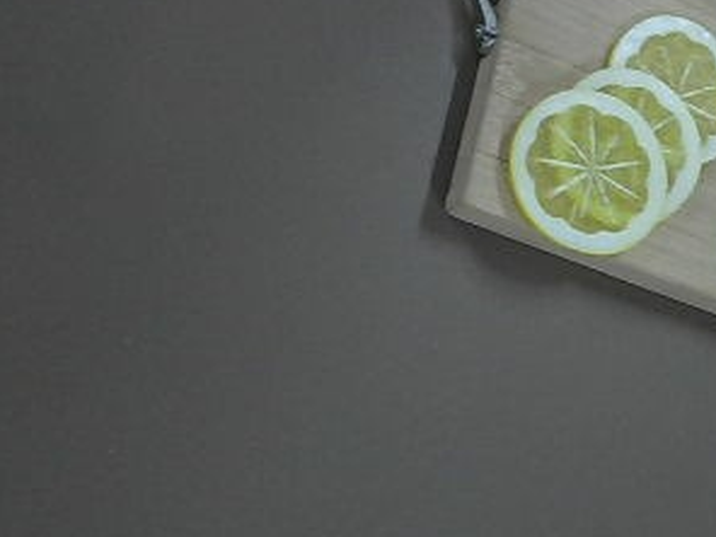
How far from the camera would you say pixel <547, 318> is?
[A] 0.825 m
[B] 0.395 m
B
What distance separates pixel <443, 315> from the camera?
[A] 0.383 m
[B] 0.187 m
A
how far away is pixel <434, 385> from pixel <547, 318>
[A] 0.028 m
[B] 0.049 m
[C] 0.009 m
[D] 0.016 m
B
